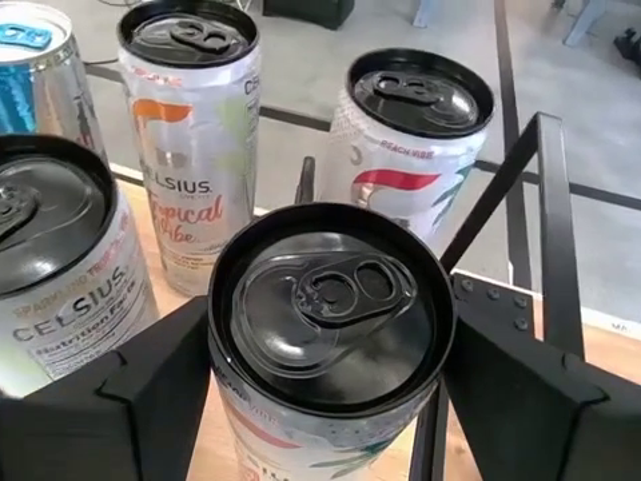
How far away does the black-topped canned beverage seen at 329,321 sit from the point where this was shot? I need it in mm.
94 mm.
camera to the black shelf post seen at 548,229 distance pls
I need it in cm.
15.5 cm.
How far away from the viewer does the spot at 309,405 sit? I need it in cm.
8.6 cm.
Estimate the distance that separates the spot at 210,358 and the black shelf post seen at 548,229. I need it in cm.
12.3 cm.
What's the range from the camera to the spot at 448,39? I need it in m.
2.474 m.
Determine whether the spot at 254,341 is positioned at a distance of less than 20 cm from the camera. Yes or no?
Yes.
